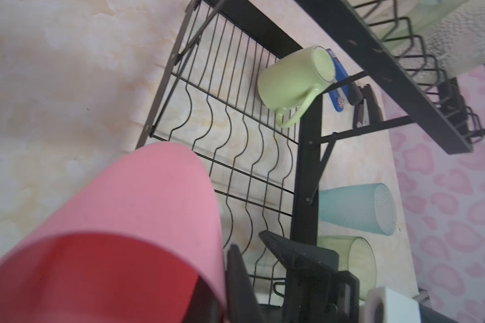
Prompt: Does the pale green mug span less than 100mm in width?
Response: Yes

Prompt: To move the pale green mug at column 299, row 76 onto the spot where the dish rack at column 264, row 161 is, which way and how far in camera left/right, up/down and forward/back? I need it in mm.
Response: 45mm to the left, 126mm down and 43mm forward

